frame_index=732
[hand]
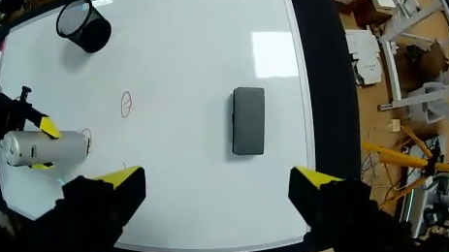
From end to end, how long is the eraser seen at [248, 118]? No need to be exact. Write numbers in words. eleven centimetres
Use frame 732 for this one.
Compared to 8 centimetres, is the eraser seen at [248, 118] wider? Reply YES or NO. NO
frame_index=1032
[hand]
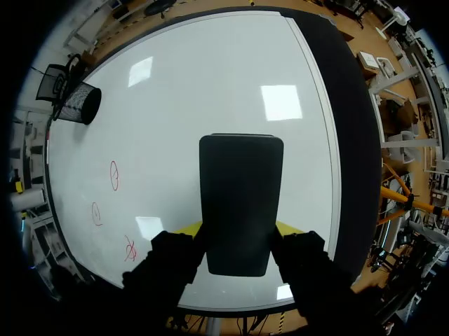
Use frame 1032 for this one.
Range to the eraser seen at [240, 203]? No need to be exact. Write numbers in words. nine centimetres
